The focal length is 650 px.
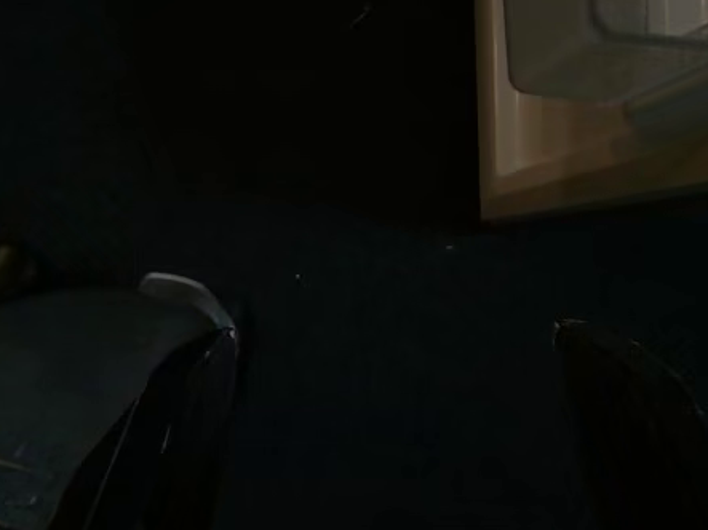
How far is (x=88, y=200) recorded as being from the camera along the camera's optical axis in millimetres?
621

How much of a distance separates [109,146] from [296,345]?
27.2 centimetres

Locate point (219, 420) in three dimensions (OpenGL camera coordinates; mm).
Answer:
(-22, -25, -103)

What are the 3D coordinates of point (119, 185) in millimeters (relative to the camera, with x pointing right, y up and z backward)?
(-232, 78, -624)

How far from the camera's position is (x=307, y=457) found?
2.201 ft

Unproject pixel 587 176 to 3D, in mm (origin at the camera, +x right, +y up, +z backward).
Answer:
(139, 53, -387)

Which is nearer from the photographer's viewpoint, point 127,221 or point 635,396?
point 635,396

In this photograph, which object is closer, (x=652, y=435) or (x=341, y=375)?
(x=652, y=435)

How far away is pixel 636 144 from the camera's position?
1.061 ft

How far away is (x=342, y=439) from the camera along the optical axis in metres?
0.68

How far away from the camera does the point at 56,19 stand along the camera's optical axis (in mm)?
607

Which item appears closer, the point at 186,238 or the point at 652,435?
the point at 652,435

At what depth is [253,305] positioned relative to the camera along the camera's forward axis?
25.61 inches

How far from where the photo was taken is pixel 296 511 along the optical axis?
2.208ft

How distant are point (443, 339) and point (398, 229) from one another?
0.13 meters

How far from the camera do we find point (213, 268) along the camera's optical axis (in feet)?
2.11

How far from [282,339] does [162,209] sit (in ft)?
0.58

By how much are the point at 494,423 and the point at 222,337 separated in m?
0.64

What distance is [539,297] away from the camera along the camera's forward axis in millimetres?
697

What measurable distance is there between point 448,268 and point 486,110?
0.574 feet

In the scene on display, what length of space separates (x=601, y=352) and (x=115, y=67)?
0.62 meters
